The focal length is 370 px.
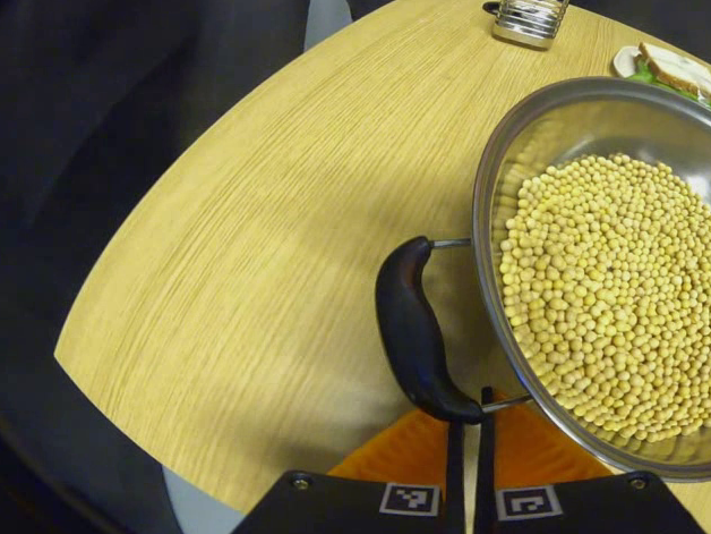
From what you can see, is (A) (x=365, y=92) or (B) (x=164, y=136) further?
(B) (x=164, y=136)

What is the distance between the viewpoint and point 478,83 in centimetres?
26.4

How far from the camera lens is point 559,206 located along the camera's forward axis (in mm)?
182

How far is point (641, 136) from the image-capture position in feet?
0.571

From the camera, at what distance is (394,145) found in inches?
9.39

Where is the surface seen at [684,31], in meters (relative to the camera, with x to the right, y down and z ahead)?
(0.502, -0.441, 0.277)

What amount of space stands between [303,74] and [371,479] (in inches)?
13.11

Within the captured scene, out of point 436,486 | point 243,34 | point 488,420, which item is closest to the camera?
point 436,486

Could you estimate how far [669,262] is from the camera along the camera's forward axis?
6.32 inches

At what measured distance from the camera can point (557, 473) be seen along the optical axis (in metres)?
0.075

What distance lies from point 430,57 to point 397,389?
1.040ft

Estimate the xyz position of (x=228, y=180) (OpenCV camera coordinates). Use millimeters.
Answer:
(-93, -63, 239)

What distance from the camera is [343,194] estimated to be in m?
0.225

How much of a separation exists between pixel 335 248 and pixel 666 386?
205 millimetres

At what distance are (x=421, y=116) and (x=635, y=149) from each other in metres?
0.164

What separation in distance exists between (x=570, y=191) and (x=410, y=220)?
0.101 meters

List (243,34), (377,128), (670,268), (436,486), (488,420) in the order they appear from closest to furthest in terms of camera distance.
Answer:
(436,486) → (488,420) → (670,268) → (377,128) → (243,34)

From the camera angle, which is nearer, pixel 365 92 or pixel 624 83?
pixel 624 83

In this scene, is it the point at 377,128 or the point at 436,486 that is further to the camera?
the point at 377,128

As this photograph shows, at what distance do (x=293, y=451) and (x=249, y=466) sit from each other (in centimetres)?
3.0

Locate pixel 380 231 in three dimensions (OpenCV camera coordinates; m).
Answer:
(0.015, -0.023, 0.211)

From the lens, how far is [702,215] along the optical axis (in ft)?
0.535

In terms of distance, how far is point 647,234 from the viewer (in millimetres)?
169
